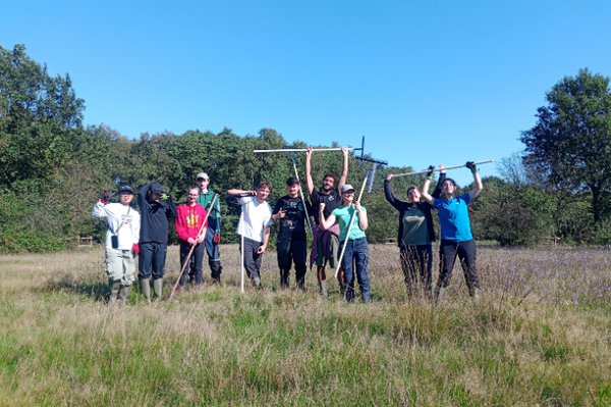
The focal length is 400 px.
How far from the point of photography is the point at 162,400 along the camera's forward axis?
2682 mm

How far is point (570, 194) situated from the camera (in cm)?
2364

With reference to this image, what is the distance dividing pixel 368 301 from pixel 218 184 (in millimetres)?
33204

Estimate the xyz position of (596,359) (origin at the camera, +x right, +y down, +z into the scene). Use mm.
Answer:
(2340, 1254, 3207)

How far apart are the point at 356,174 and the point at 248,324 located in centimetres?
2783

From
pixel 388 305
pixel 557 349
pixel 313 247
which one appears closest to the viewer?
pixel 557 349

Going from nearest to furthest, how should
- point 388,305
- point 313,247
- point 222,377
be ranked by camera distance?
point 222,377 < point 388,305 < point 313,247

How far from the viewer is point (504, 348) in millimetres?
3453

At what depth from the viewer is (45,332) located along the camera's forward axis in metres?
4.04

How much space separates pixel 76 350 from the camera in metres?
3.55

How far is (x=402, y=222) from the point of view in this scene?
5.85 meters

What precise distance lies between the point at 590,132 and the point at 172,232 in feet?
105

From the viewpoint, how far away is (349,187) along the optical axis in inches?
227

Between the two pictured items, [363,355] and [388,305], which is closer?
[363,355]

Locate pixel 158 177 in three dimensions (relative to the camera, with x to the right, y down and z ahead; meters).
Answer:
(-12.97, -2.24, 35.12)

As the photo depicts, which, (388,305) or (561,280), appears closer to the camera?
(388,305)

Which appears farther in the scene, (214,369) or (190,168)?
(190,168)

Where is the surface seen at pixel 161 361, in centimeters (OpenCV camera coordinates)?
(-118, 129, 326)

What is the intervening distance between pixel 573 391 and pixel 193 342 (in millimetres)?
3034

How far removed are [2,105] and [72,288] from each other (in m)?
28.9

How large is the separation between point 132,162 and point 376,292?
34650 mm

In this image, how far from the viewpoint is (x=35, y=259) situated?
14.8 metres

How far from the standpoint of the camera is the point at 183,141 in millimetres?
37781
